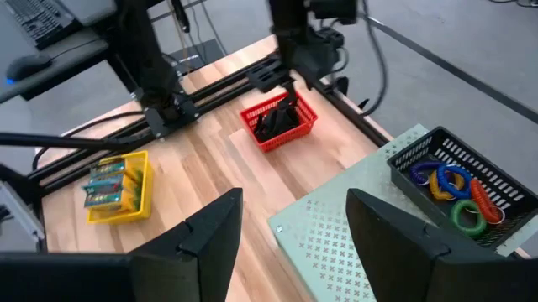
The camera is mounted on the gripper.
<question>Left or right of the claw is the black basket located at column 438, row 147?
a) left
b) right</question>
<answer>b</answer>
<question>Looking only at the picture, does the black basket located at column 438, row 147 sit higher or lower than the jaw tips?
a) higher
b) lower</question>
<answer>a</answer>
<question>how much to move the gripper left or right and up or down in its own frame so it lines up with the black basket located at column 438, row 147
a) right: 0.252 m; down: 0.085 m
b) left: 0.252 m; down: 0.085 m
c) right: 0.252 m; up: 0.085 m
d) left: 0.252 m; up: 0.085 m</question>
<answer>a</answer>
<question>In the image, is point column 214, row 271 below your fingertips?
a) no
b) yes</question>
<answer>b</answer>
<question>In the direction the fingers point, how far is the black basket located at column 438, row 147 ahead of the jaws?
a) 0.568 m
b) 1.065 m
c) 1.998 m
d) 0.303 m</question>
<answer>d</answer>
